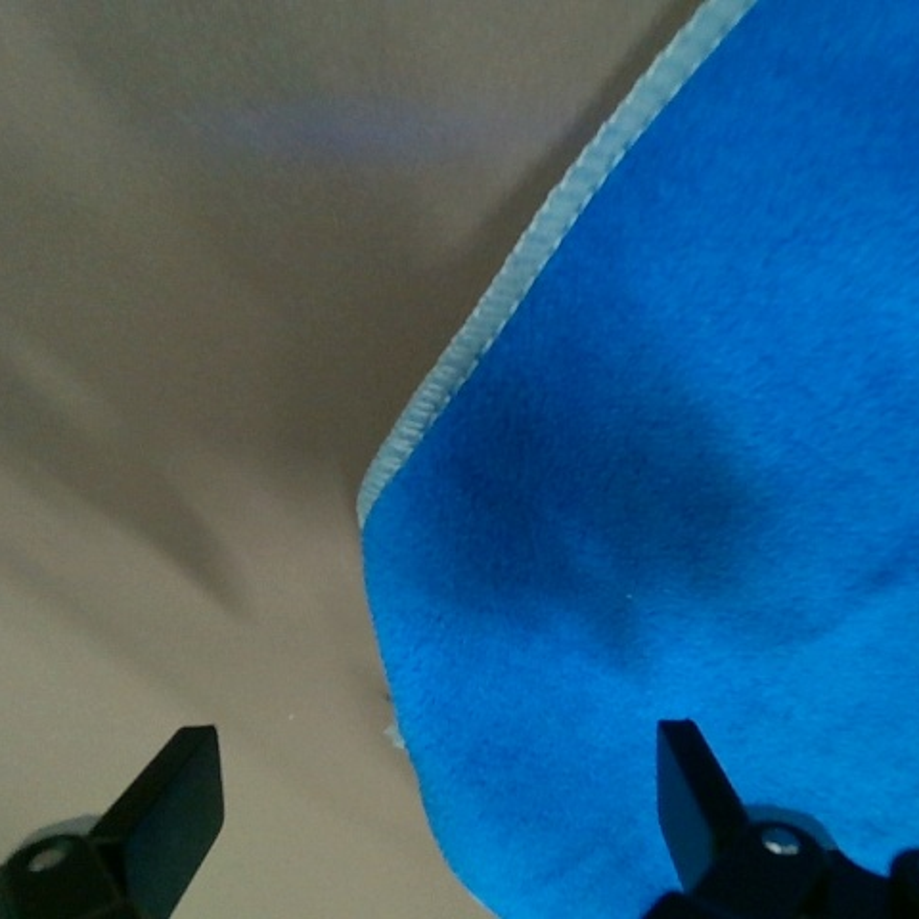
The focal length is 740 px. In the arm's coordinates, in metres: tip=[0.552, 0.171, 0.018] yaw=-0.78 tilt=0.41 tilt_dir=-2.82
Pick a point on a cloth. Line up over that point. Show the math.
Cloth: at (743, 468)
Where the gripper would land: (448, 712)
Error right in the picture ≈ 0.056 m
Error up in the picture ≈ 0.065 m
Picture right, in the arm's axes = (cos(yaw), sin(yaw)) = (cos(-0.78), sin(-0.78)) = (0.711, -0.703)
Picture up, in the arm's axes = (-sin(yaw), cos(yaw)) = (0.703, 0.711)
Move = error right × picture right + error up × picture up = 0.056 × (0.711, -0.703) + 0.065 × (0.703, 0.711) = (0.086, 0.007) m
Target = tip + move = (0.552, 0.171) + (0.086, 0.007) = (0.638, 0.178) m
Length of the move = √(0.086² + 0.007²) = 0.086 m
Lined up before the move (within 0.02 m)? 0.086 ≥ 0.02, so no
